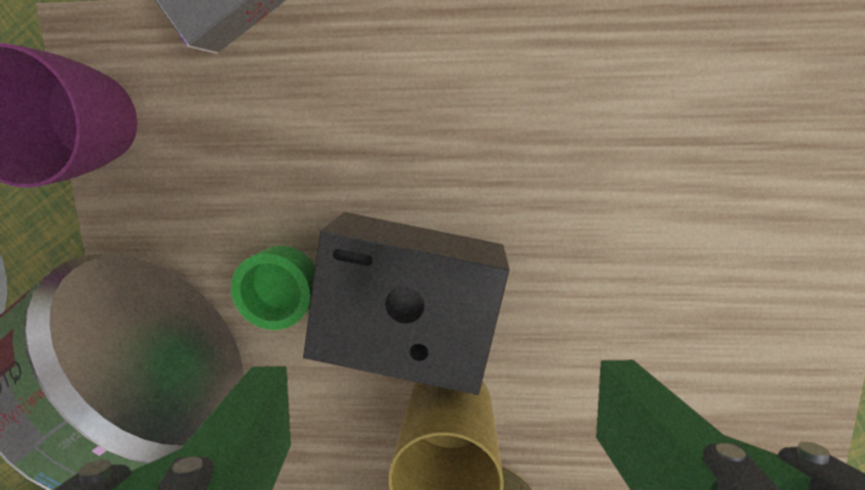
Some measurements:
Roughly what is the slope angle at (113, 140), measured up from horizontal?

82 degrees

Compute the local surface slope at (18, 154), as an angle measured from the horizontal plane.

83 degrees

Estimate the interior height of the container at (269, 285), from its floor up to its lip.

0.5 inches

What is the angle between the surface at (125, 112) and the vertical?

12 degrees

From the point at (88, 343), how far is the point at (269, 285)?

2.8 inches

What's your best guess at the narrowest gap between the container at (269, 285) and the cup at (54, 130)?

2.5 inches

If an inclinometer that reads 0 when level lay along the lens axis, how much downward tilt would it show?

75 degrees

